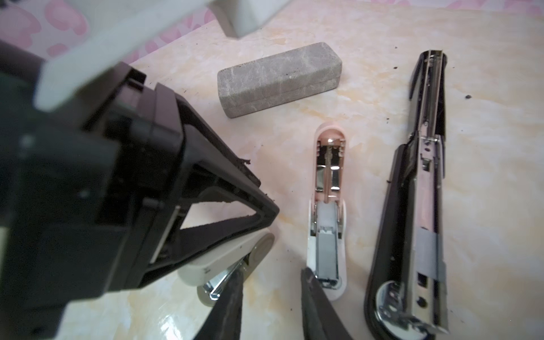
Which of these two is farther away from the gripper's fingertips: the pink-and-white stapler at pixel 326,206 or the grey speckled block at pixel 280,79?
The grey speckled block.

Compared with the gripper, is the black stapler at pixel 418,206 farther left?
No.

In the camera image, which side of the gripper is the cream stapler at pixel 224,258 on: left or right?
Left.

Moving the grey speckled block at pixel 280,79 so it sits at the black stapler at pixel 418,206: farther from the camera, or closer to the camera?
Closer.

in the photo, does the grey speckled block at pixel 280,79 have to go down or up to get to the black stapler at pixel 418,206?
Down.

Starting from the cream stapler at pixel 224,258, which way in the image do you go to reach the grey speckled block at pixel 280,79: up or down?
Up.

